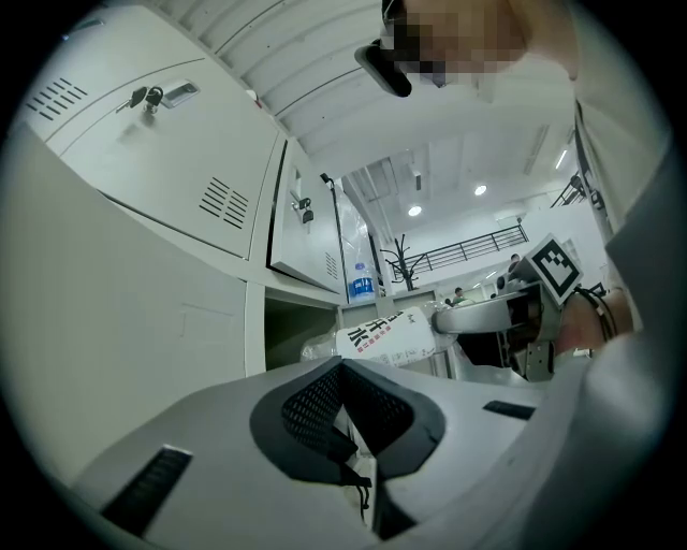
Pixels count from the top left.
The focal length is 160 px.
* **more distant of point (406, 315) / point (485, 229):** Point (485, 229).
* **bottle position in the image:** (388, 334)
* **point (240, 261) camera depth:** 19.3 cm.
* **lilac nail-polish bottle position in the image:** Lilac nail-polish bottle not found.
